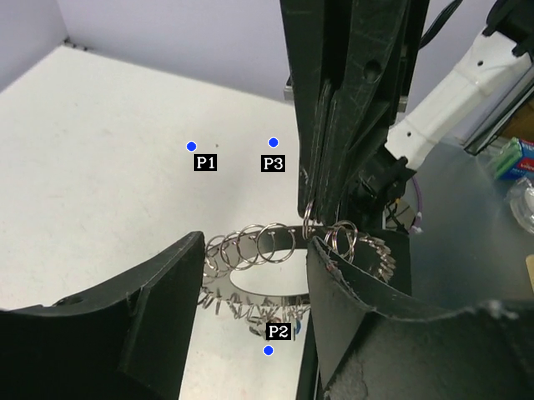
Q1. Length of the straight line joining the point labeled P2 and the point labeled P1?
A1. 16.0 inches.

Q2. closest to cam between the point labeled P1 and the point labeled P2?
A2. The point labeled P2.

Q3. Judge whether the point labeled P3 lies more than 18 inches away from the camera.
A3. Yes.

